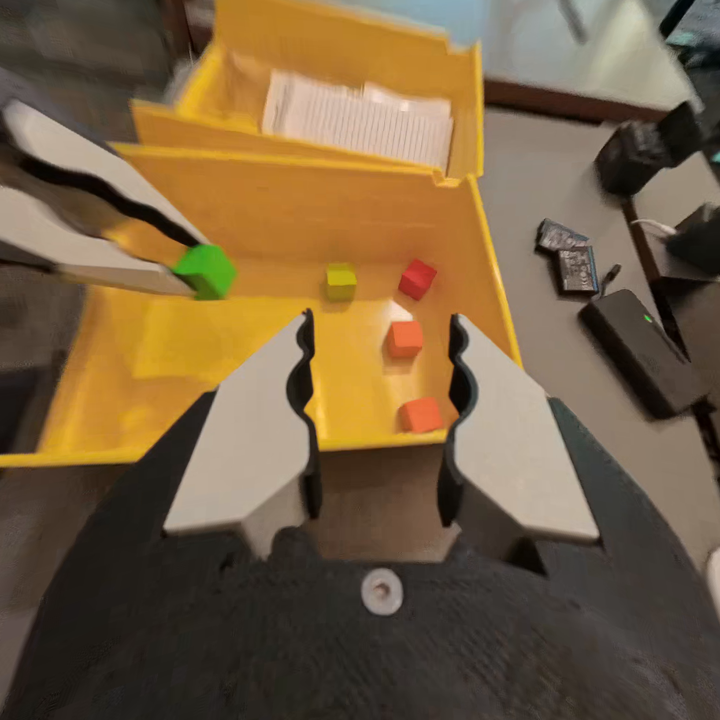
* **the point at 4,75/the point at 234,296 farther from lens:** The point at 234,296
* **the point at 621,23 depth (from camera):** 0.581 meters
* **the point at 402,243 distance from lens:** 0.344 meters
* **camera-to-point at 103,21 distance:** 1.586 meters
* **Distance (the point at 234,296, the point at 63,407):** 0.148 meters
* **Euclidean distance the point at 402,243 to the point at 103,21:** 2.191 meters
